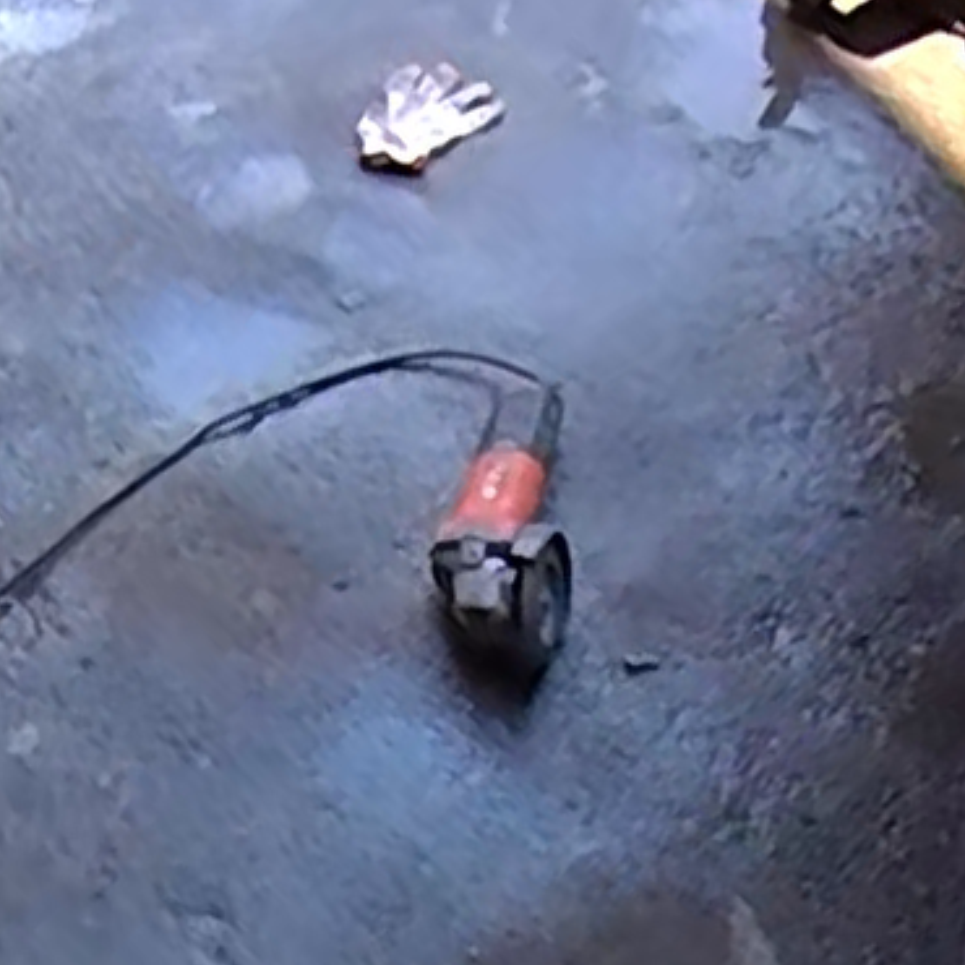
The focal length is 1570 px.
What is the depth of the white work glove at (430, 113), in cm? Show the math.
Opposite edges: (359, 162), (490, 83)
Physical span ≈ 15.3 cm
Apparent span = √((490 − 359)² + (162 − 83)²) = 153 px
Distance from the camera = focal length × physical span / apparent span = 1570 × 15.3 / 153 = 157.0 cm
